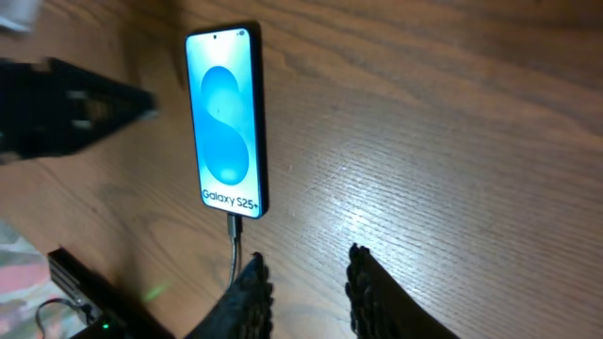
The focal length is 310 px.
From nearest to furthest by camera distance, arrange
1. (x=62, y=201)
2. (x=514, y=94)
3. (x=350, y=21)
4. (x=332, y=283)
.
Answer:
(x=514, y=94) → (x=350, y=21) → (x=332, y=283) → (x=62, y=201)

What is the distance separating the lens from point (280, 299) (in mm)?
289

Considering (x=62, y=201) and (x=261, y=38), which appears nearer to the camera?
(x=261, y=38)

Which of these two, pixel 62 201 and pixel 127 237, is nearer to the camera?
pixel 127 237

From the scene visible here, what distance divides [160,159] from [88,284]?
303mm

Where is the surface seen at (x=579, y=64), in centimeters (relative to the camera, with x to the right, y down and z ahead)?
(13.7, -5.0, 14.7)

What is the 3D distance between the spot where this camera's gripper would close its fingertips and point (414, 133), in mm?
135

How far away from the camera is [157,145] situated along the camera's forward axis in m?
0.325

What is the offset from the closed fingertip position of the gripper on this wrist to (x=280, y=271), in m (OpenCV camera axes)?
(-0.017, 0.060, 0.185)

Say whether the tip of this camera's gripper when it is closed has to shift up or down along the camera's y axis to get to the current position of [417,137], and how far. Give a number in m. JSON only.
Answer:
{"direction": "up", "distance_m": 0.054}

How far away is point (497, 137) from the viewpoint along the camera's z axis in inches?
6.75

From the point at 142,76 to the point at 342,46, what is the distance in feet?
0.713

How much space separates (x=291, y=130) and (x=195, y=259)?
0.656 ft

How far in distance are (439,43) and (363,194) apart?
107 mm

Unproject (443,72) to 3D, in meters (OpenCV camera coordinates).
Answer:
(0.084, -0.055, 0.177)

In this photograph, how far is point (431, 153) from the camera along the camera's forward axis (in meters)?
0.191

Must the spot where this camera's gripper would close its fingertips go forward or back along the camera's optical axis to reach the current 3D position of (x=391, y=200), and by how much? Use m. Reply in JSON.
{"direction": "forward", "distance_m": 0.117}

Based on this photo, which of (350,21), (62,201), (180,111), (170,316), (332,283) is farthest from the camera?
(62,201)

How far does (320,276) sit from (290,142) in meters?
0.116

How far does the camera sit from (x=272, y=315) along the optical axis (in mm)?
307

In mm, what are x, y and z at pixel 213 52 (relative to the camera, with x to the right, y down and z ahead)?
(-69, -93, 245)

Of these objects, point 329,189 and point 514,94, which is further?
point 329,189

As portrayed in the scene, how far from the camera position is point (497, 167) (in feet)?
0.574

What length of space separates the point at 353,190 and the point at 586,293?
142 mm

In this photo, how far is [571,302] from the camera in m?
0.173

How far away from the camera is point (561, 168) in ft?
0.526

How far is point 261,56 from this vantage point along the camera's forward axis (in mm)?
235
